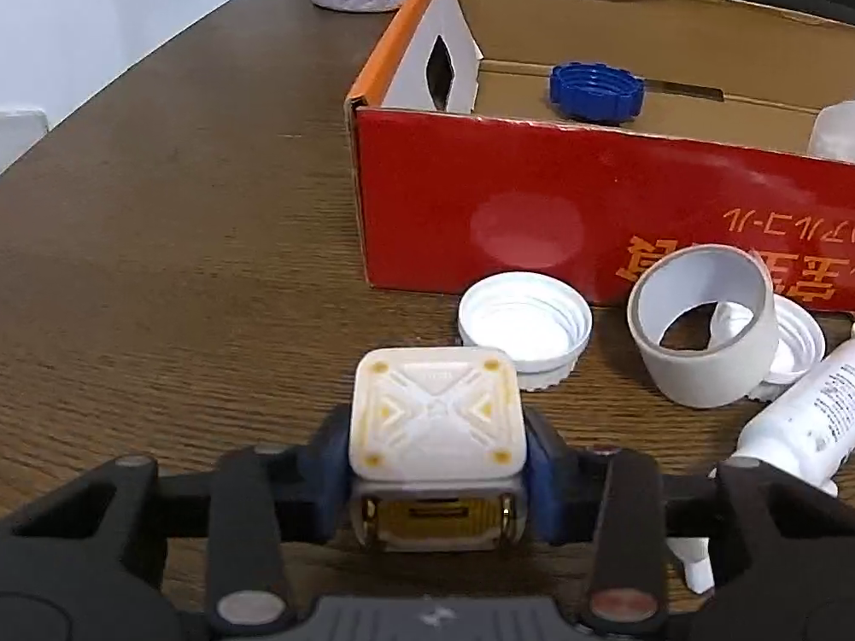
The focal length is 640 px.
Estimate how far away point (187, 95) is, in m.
0.369
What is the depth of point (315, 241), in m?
0.248
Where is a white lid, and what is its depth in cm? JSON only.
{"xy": [525, 315], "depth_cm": 19.2}
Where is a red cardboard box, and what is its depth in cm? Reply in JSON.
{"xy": [615, 208], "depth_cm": 18.9}
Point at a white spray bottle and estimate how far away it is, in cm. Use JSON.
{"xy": [820, 413], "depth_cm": 14.3}
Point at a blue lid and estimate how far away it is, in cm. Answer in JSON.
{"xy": [595, 93], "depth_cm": 32.3}
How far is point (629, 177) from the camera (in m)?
0.181
